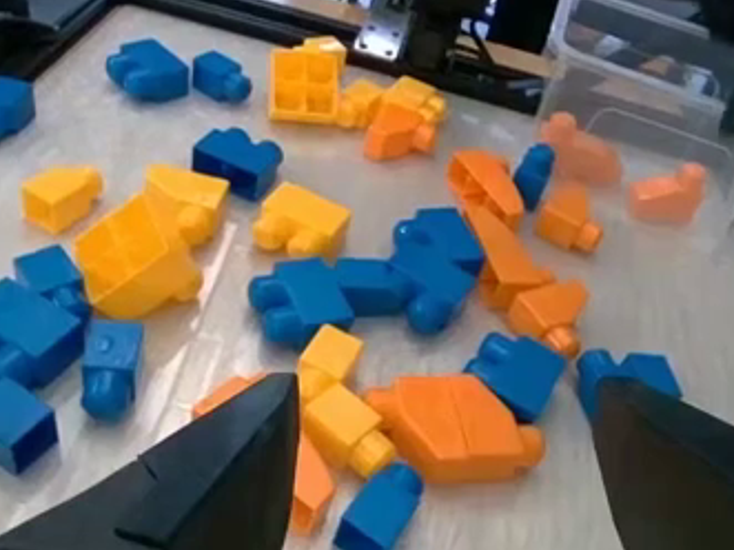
If the camera photo were rotated 360 degrees, which side of the blue one-stud block at (378, 515) would the yellow block at (60, 191) appear on: left or right? Format: JSON
=> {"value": "left"}
Suppose a bug flipped the camera feed horizontally. Would the blue one-stud block at (378, 515) then show up to the right or left of the yellow block at (60, 191)? Format: JSON
=> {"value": "left"}
